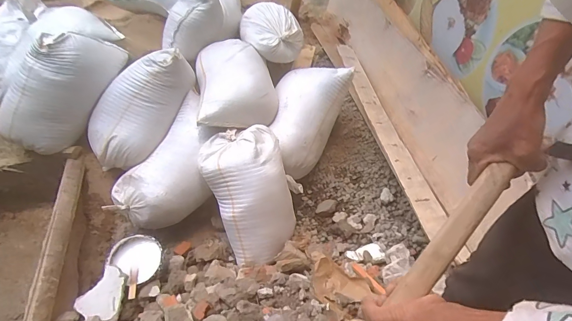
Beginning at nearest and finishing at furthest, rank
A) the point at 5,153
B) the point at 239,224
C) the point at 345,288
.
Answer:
the point at 345,288 < the point at 239,224 < the point at 5,153

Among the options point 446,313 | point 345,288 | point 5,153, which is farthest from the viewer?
point 5,153

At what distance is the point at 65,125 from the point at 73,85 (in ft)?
0.486

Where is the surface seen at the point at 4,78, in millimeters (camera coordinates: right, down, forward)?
(-1104, -321, 1315)

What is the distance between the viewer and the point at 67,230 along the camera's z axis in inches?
44.80

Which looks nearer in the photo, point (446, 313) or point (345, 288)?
point (446, 313)

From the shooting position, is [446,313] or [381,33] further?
[381,33]

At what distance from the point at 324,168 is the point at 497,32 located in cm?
82.5

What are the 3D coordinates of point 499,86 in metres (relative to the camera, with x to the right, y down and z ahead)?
(0.756, -0.262, 1.184)

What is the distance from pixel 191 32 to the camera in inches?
56.80

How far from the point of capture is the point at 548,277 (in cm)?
44.4

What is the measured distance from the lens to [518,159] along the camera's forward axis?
0.405 meters

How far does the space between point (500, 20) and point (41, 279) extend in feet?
5.471

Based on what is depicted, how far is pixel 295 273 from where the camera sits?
1.072 meters

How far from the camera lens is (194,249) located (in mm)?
1299

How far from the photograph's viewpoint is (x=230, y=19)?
158.5 cm

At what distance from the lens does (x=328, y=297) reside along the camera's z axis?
0.989 metres

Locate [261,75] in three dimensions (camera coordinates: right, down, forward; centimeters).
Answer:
(-9.8, -34.4, 134.5)

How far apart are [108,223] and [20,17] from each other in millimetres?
1167

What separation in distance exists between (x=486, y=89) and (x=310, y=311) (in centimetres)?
101.6

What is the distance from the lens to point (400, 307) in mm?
407

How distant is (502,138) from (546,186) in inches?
3.46
